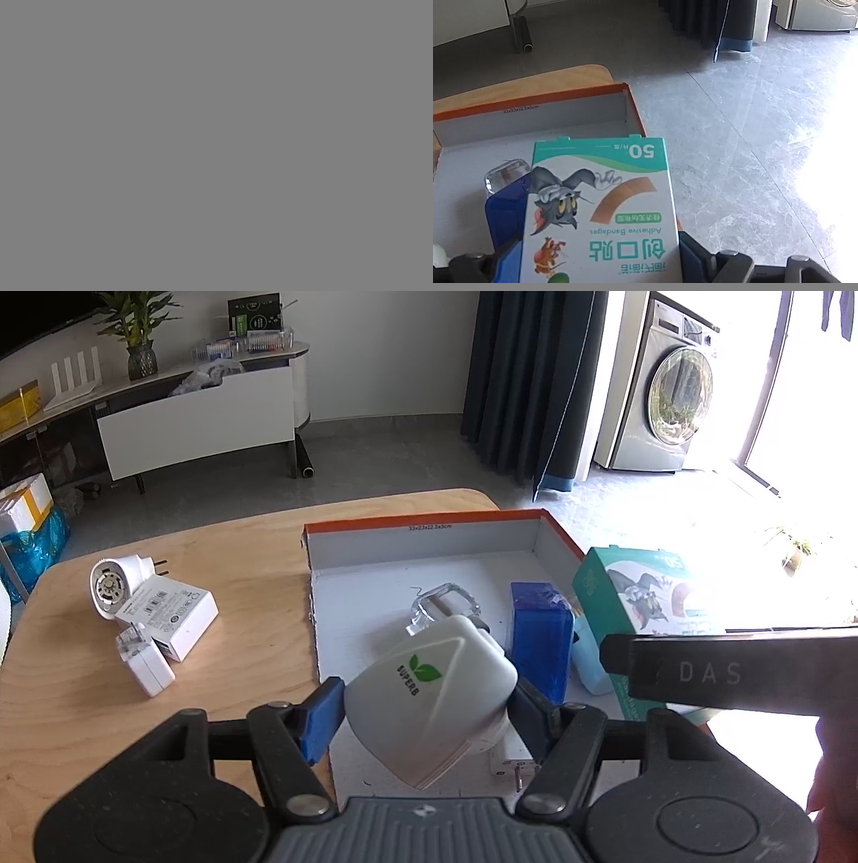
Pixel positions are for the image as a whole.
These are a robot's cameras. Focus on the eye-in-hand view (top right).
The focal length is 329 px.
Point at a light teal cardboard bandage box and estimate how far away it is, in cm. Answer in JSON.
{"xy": [597, 235], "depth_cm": 12.8}
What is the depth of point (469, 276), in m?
0.081
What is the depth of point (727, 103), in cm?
100.9
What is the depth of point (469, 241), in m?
0.282
